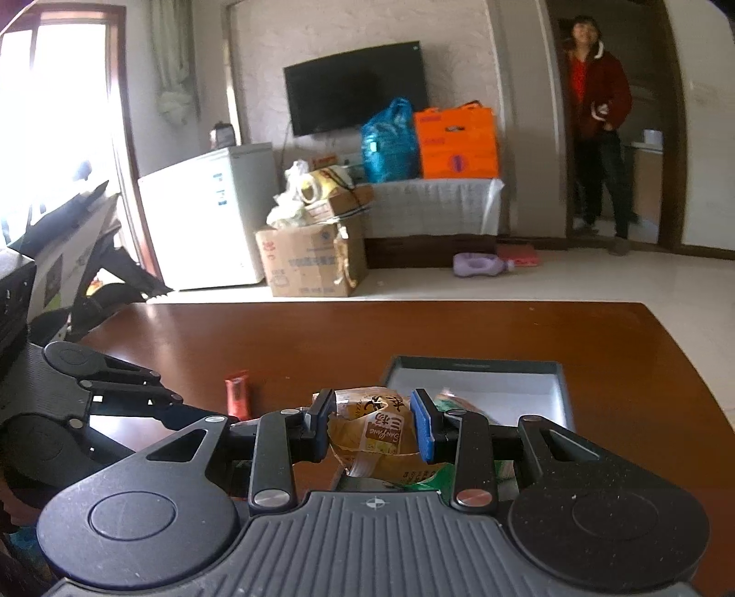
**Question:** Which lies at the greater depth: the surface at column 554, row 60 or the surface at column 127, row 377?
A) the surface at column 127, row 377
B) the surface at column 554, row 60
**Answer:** B

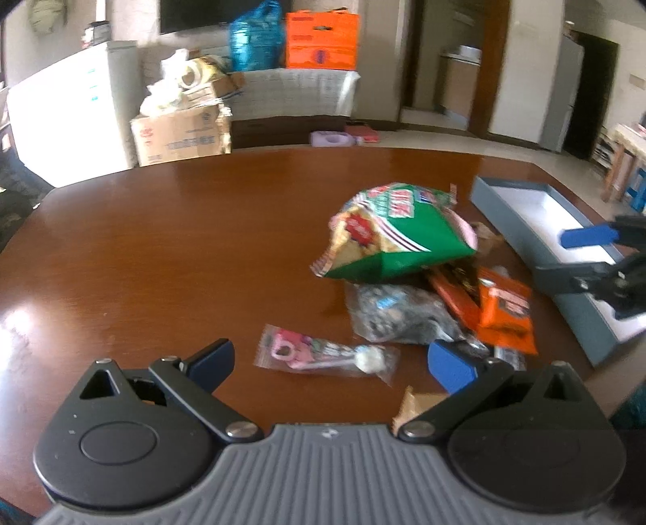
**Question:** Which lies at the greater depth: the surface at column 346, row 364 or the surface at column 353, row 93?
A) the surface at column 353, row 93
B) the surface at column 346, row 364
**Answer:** A

